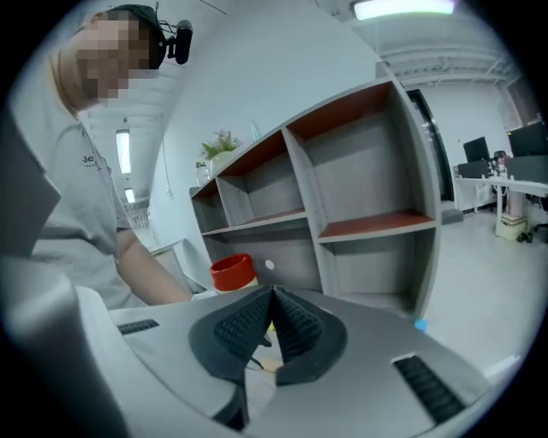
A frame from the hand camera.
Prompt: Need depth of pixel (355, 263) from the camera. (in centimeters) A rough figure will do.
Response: roughly 36 cm

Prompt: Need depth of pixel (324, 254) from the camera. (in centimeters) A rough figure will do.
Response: roughly 31 cm

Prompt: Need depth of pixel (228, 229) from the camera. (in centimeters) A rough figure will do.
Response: roughly 48 cm

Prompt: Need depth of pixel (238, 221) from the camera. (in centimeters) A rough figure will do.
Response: roughly 49 cm

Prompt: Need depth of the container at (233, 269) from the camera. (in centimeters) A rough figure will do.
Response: roughly 45 cm

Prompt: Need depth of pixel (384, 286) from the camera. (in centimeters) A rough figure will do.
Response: roughly 31 cm

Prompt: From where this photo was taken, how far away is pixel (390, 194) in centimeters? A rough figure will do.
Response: roughly 27 cm

